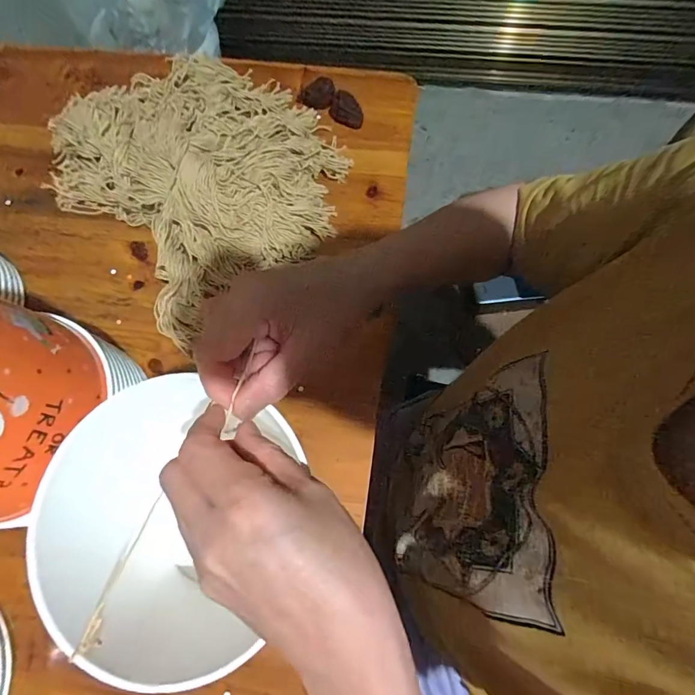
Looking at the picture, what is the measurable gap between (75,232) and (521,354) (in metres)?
0.479

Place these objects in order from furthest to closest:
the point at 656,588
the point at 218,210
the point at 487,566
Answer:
the point at 218,210 → the point at 487,566 → the point at 656,588

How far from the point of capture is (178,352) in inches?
16.09

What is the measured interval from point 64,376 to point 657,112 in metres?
1.687

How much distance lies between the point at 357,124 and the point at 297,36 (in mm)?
1230

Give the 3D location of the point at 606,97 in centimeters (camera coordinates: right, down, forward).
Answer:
(80.9, -78.2, 127.0)

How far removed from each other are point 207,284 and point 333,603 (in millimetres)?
319

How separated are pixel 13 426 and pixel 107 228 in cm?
28.6

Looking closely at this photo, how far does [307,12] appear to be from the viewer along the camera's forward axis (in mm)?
1297

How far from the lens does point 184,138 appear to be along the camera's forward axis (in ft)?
1.346

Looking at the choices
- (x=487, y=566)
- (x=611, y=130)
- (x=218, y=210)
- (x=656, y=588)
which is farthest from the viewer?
(x=611, y=130)

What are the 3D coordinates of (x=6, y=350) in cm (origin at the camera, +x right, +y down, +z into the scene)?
(-20.1, 0.2, 24.0)

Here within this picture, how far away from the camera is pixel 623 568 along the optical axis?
184 mm

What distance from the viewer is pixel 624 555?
0.185 meters

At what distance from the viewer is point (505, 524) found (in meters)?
0.258

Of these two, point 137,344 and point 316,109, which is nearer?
point 137,344

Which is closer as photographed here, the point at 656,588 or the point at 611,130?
the point at 656,588

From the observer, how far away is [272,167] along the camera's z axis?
0.411 m

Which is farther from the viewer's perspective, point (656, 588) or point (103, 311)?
point (103, 311)

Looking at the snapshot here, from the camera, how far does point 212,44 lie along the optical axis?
3.586ft

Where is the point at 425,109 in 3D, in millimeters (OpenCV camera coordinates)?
(247, -750, 1281)

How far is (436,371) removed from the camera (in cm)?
71.3

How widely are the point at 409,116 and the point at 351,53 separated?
3.932 feet
